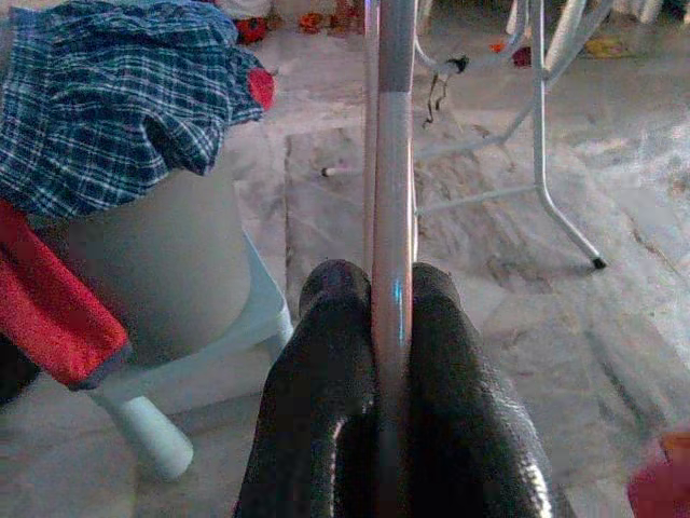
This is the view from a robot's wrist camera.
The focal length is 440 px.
(1) Guess how far the point at (390, 358) is from the lens. Answer in cm. Just the number.
Solution: 6.5
(2) how far away is the point at (291, 160) from the camera in this shot
Answer in cm. Just the number.
Solution: 136.5
(3) Is the point at (500, 176) located more distant from the camera compared to the point at (643, 383)? Reply YES or NO.
Solution: YES.
(4) Give the depth of the point at (173, 321) relative to the camera. Answer in cm. Just the number.
Solution: 51.4
(5) Does the point at (99, 153) fall at a range of less than 10 centimetres from the camera? Reply YES or NO.
Solution: NO.
(6) Report the depth value at the point at (637, 163). Answer in cm. Just the number.
Solution: 128.5
(7) Please give distance of the point at (291, 160) from the point at (173, 321). Answer in cm. Just the number.
Solution: 93.2
(8) How far is the point at (637, 163) away from the point at (390, 358), in cm? Just the number.
Solution: 151.6
